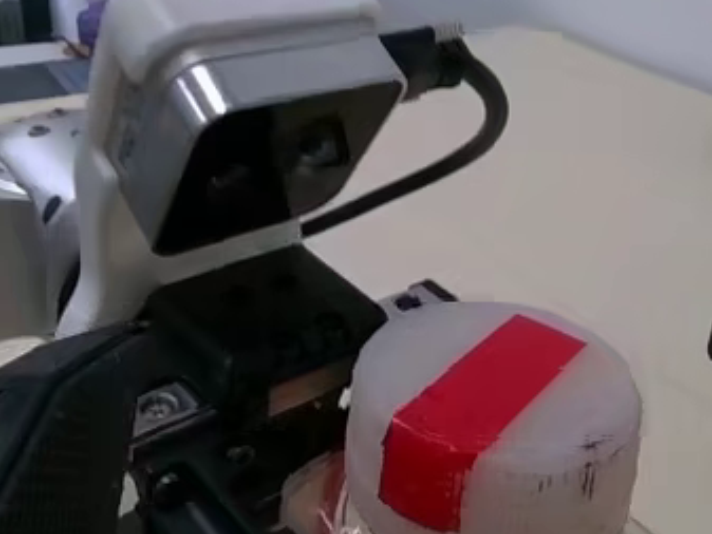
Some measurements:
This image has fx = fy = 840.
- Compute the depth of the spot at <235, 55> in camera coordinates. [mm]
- about 129 mm
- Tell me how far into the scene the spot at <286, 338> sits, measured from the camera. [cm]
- about 16.0 cm
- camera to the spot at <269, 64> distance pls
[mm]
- about 131 mm
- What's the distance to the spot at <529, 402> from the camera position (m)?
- about 0.103 m
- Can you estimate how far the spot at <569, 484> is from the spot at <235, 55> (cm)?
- about 8.0 cm
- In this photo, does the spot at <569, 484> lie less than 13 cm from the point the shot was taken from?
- yep
